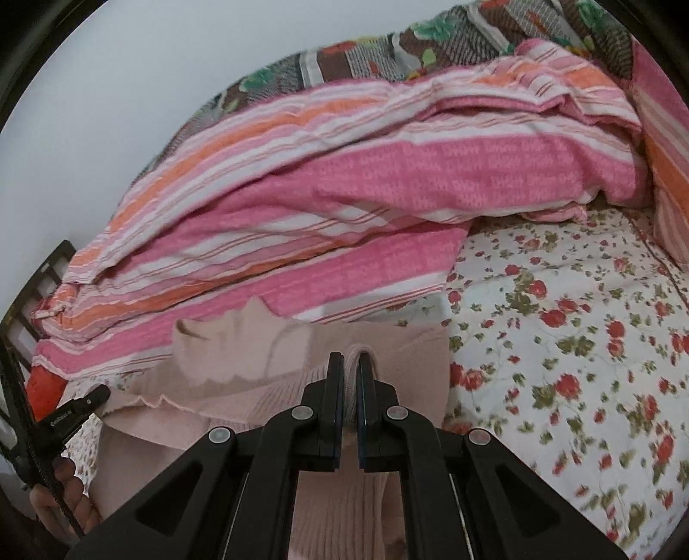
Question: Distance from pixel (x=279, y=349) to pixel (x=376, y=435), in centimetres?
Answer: 18 centimetres

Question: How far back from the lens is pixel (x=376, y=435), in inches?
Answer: 3 inches

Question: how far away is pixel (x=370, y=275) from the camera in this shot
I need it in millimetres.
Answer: 255 millimetres

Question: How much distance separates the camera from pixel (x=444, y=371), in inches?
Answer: 6 inches

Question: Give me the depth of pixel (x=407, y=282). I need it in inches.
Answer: 9 inches

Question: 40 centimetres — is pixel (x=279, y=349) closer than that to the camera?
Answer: Yes

